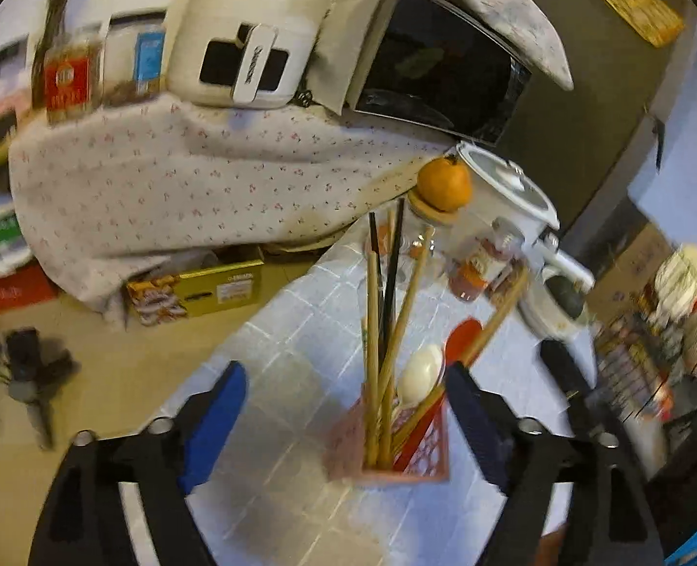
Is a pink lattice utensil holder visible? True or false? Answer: true
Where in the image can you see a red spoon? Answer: (x=462, y=337)
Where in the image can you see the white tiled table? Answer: (x=289, y=359)
